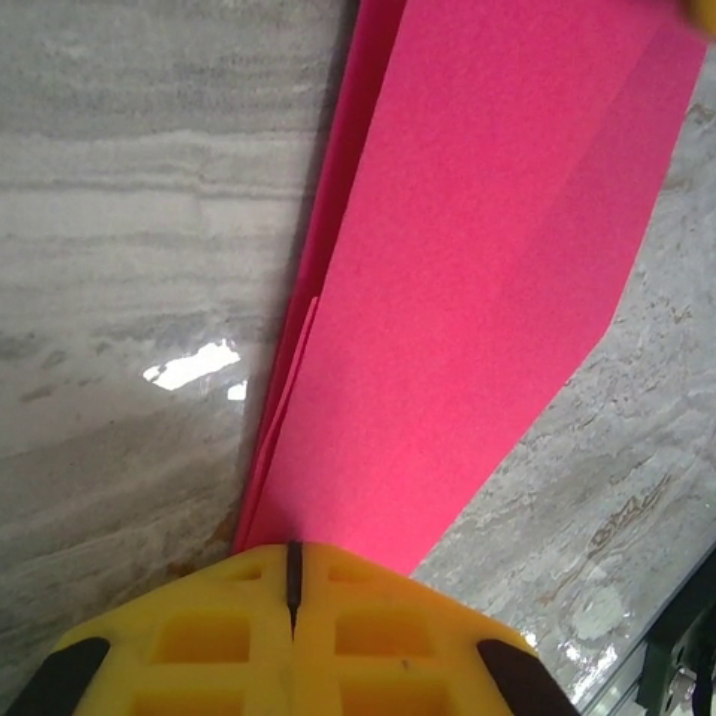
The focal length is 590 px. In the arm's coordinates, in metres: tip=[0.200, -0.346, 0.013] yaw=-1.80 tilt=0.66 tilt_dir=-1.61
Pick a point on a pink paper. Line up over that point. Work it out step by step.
Pink paper: at (525, 120)
Spot straight below the gripper: (283, 571)
Gap right in the image ~ 0.046 m
Gap up in the image ~ 0.068 m
Image right, in the arm's axes = (cos(yaw), sin(yaw)) = (cos(-1.80), sin(-1.80)) = (-0.227, -0.974)
Image up, in the arm's axes = (-sin(yaw), cos(yaw)) = (0.974, -0.227)
Move = gap right * image right + gap up * image up = 0.046 * (-0.227, -0.974) + 0.068 * (0.974, -0.227) = (0.056, -0.060) m
Goal = tip + move = (0.200, -0.346) + (0.056, -0.060) = (0.256, -0.406) m
Distance to move = sqrt(0.056**2 + (-0.060)**2) = 0.082 m
Lined up before the move (within 0.02 m)? 0.082 >= 0.02, so no
